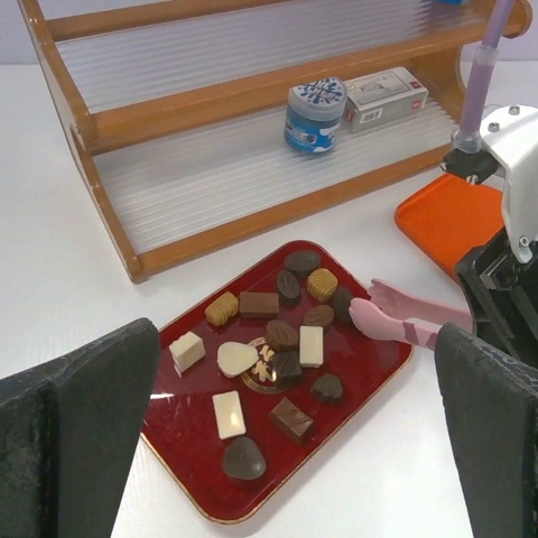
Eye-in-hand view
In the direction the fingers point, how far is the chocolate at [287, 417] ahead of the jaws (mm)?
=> 79
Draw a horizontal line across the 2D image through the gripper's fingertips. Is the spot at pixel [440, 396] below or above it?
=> below
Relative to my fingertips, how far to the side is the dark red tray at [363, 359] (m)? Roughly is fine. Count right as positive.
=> +0.05
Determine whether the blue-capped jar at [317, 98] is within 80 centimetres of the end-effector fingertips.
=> yep
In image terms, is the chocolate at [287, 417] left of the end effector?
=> yep
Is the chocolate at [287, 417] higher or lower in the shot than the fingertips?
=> lower
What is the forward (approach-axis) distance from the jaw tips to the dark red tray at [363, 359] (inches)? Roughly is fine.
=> 6
